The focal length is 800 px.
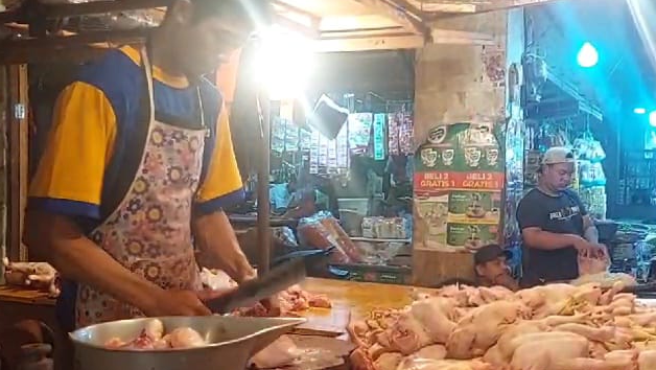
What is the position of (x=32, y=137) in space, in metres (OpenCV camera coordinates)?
(-2.60, -0.42, 7.10)

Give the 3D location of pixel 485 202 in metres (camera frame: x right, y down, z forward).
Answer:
(1.17, 0.13, 5.96)

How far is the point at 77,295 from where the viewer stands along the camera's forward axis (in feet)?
9.39

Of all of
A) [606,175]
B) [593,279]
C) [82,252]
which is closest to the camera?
[82,252]

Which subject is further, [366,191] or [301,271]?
[366,191]

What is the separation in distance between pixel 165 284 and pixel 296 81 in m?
4.09

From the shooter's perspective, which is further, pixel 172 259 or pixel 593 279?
pixel 593 279

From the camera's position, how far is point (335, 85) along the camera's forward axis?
9746 mm

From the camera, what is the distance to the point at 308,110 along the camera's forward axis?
26.6 ft

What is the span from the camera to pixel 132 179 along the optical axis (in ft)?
8.84

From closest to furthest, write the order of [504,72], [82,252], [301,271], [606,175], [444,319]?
[301,271], [82,252], [444,319], [504,72], [606,175]

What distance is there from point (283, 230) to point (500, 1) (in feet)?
14.3

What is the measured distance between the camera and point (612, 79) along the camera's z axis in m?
18.5

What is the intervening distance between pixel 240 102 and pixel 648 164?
19104 millimetres

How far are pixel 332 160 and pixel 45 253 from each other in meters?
7.72

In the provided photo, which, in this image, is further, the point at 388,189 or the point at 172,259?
the point at 388,189

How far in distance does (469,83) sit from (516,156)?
72 centimetres

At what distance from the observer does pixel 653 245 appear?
37.9 ft

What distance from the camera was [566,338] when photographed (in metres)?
2.47

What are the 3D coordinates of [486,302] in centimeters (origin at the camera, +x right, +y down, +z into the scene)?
(66, 49, 333)

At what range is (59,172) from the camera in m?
2.44

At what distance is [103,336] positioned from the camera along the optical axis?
192 centimetres

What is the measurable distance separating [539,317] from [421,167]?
325cm
